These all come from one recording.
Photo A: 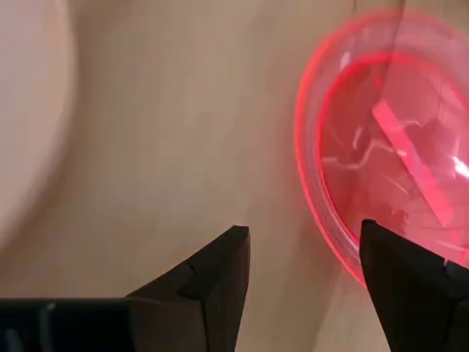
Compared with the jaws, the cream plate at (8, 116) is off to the left.
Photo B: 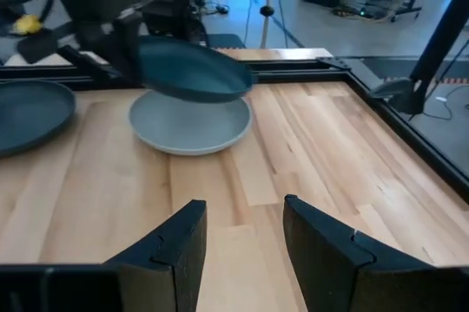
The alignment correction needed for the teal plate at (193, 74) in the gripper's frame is 5.4 centimeters left and 2.5 centimeters up.
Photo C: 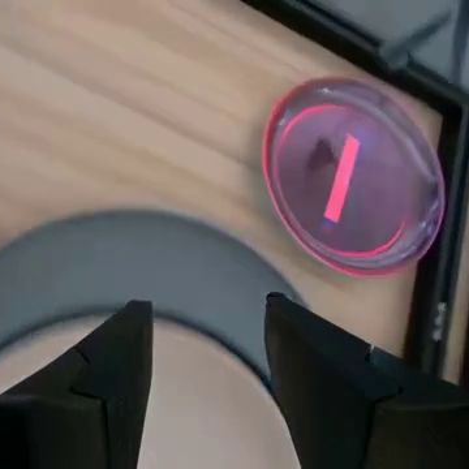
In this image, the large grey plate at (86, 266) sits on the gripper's left.
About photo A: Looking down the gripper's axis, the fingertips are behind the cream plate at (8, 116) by 0.7 centimeters.
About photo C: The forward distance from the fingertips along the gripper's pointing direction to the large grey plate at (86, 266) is 14.5 centimeters.
